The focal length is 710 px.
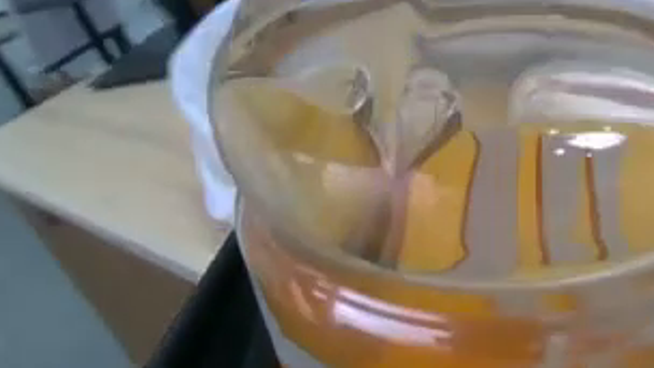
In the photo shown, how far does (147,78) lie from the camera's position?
3.520 ft

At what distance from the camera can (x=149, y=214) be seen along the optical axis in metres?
0.676

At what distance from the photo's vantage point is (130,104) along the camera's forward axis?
1.011 metres

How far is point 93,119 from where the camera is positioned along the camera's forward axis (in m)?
1.014

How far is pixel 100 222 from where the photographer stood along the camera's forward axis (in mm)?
691

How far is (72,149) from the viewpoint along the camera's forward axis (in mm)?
933
